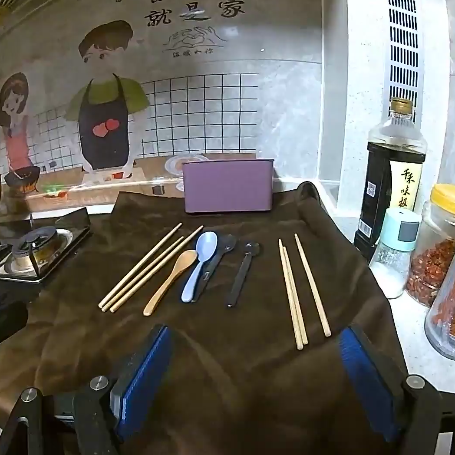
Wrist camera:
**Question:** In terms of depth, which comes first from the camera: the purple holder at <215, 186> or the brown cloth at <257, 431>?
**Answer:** The brown cloth is closer.

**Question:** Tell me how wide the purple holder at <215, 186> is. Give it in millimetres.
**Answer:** My estimate is 106 millimeters.

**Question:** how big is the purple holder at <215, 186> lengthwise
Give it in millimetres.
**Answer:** That's around 180 millimeters.

